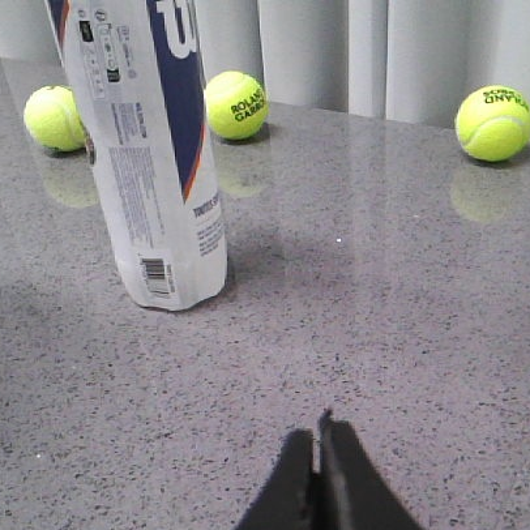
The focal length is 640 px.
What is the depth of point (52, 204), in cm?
57.1
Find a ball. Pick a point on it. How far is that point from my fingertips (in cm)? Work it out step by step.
Where the fingertips would meet: at (325, 474), depth ≈ 11.7 cm
Ball: at (494, 118), depth ≈ 57.0 cm
Ahead = object depth - fingertip depth = 57.0 - 11.7 = 45.3 cm
Right of the fingertips ≈ 16.0 cm
Down from the fingertips ≈ -19.1 cm
Straight-line distance = √(ahead² + right² + down²) = √(45.3² + 16.0² + (-19.1)²) = 51.7 cm
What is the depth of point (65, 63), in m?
0.34
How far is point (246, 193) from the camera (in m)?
0.58
